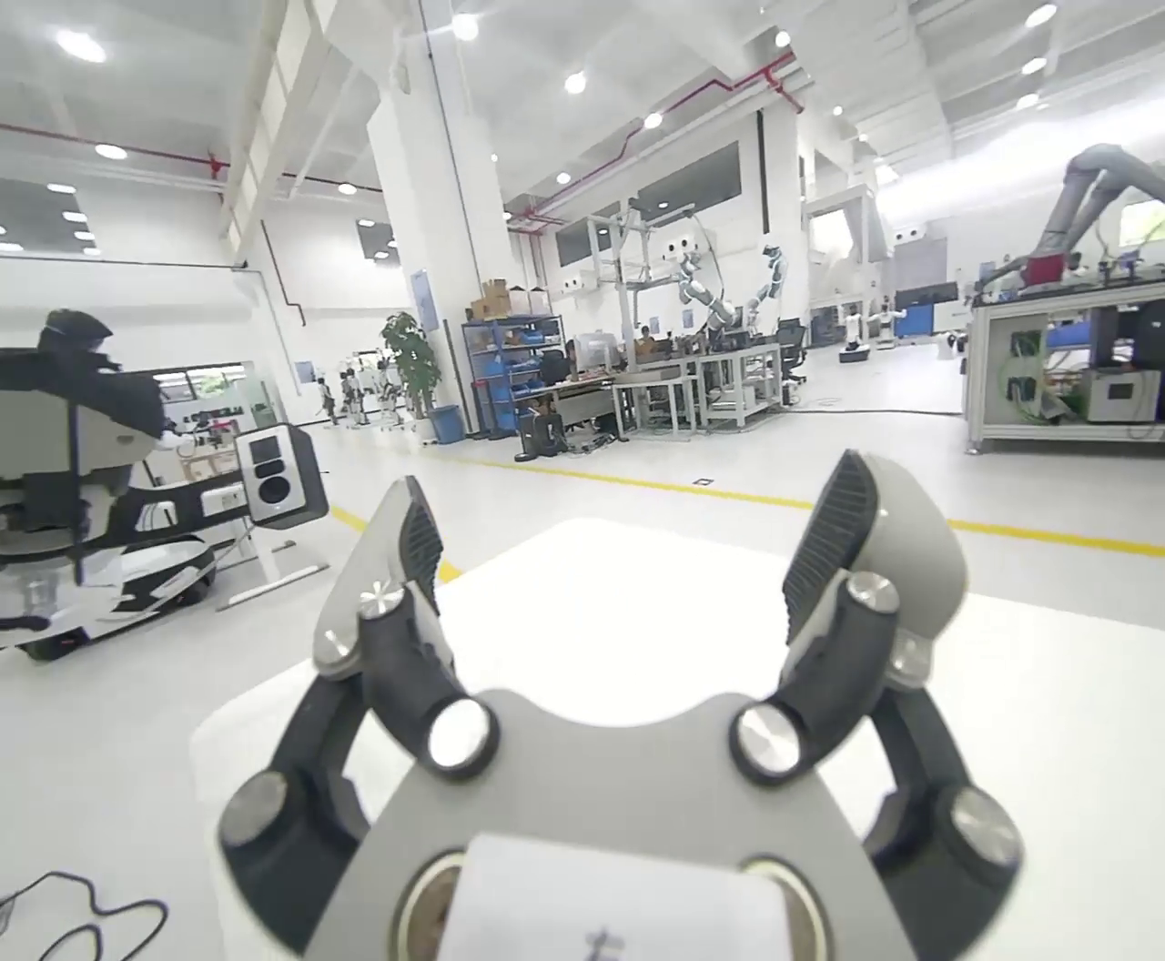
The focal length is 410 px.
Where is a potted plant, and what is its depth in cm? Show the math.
Location: (410, 351)
Endpoints: (395, 314), (433, 405)
Apparent size = sqrt((433 - 395)^2 + (405 - 314)^2) = 99 px
True size: about 134.8 cm
Distance from the camera = focal length * true size / apparent size = 410 * 134.8 / 99 = 558.3 cm
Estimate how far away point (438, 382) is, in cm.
579.4
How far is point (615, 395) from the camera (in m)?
4.49
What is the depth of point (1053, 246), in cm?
243.2
